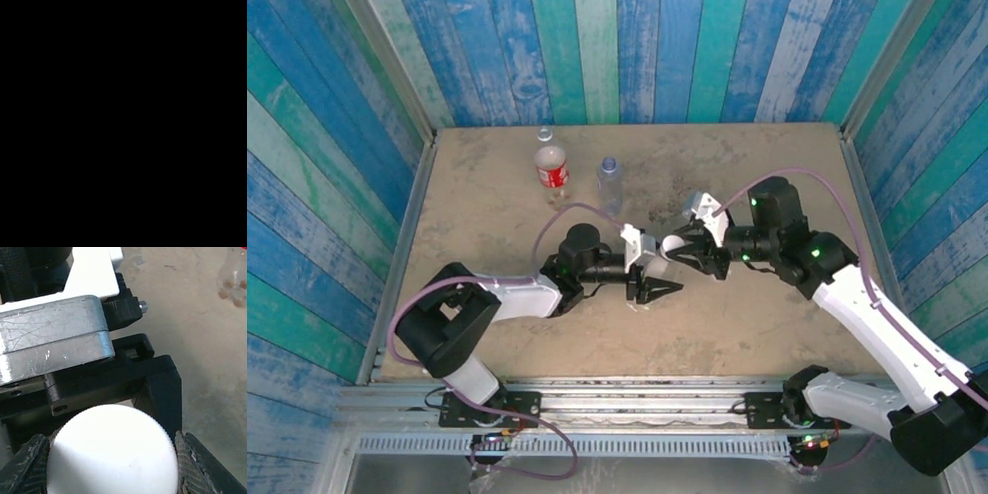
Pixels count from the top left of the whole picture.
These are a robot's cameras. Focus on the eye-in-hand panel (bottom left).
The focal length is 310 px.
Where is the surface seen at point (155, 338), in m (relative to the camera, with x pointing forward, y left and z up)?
(0.447, -0.046, 0.046)

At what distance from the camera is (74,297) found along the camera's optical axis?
102 mm

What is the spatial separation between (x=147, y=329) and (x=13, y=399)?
0.317 meters

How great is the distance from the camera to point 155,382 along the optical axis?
0.164 metres

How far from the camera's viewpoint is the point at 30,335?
0.316 feet

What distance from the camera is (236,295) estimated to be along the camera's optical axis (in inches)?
18.81

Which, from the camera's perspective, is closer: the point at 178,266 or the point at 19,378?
the point at 19,378

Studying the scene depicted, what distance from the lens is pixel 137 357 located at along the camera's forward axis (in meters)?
0.177

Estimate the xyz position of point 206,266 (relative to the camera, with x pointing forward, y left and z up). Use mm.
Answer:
(525, -144, 181)

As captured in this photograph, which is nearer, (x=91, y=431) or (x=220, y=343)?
(x=91, y=431)

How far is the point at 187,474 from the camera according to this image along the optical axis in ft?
0.289

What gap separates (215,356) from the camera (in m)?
0.429

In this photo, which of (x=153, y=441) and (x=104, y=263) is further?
(x=104, y=263)

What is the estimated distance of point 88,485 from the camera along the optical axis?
0.088 metres

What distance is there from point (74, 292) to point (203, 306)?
0.397m

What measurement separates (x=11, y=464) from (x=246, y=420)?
0.354m
